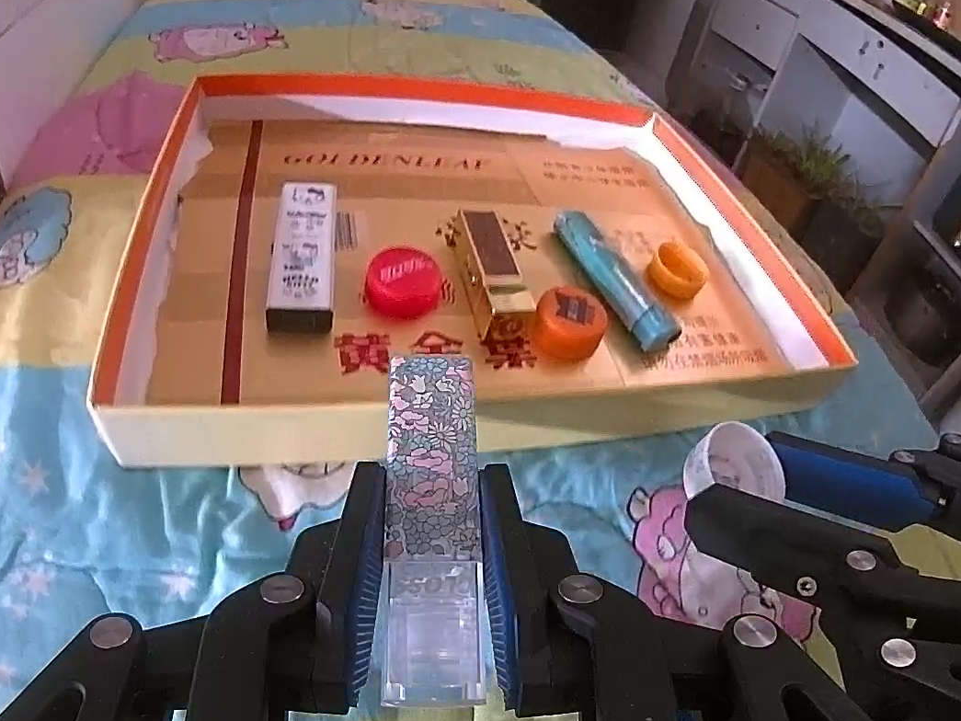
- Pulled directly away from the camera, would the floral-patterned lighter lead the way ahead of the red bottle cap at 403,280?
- No
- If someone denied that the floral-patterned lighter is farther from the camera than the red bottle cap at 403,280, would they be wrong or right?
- Right
